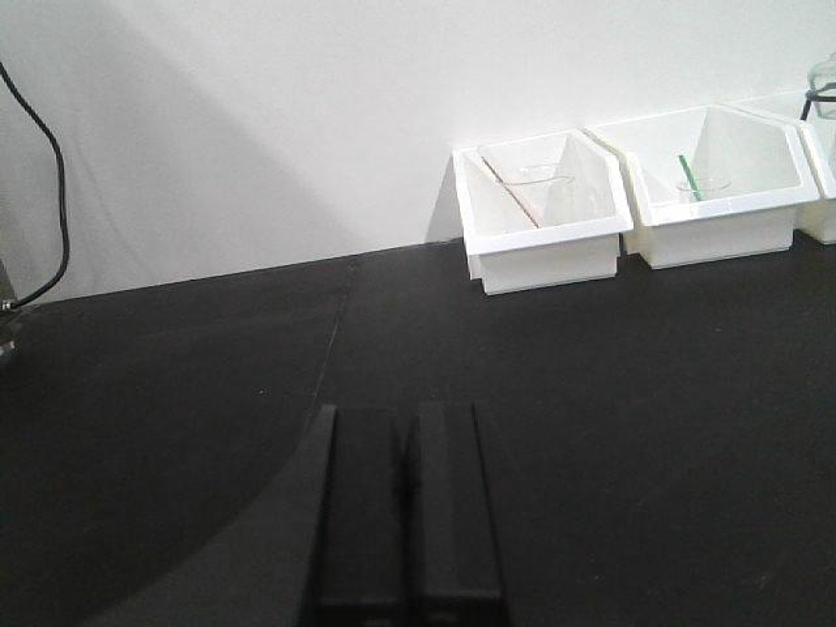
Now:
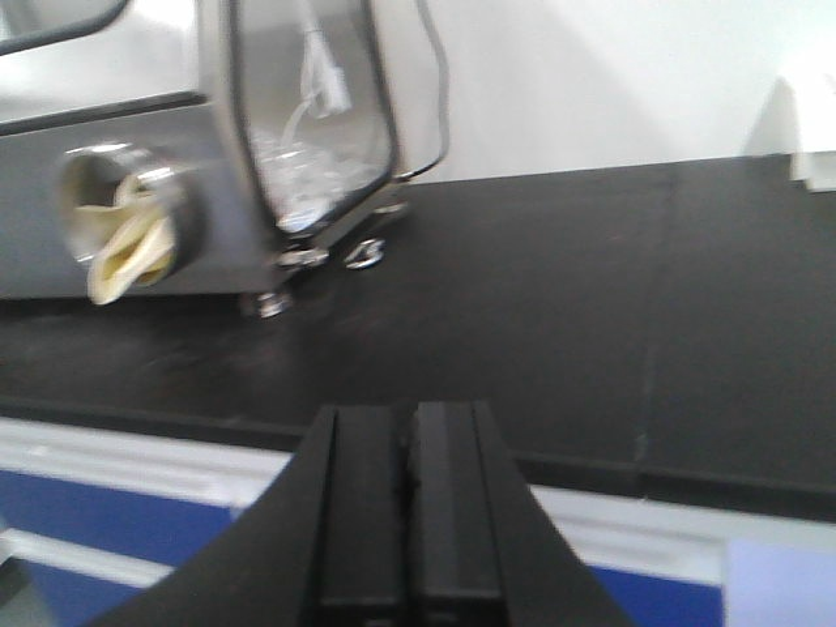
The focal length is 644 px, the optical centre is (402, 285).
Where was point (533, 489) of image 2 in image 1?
out of view
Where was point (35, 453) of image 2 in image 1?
out of view
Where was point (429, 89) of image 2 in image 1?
[47, 182]
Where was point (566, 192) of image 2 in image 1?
[230, 309]
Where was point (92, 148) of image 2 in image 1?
out of view
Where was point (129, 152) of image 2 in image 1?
out of view
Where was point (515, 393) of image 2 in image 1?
out of view
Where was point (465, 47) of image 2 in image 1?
[85, 128]
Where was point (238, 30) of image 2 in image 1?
out of view
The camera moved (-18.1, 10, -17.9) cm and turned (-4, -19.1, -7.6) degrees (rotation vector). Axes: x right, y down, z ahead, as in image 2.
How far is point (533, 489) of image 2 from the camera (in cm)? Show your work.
In image 1: out of view, so can't triangulate
Estimated depth ≈ 41.2 cm
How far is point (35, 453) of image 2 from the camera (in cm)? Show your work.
In image 1: out of view, so can't triangulate
Estimated depth ≈ 69.5 cm
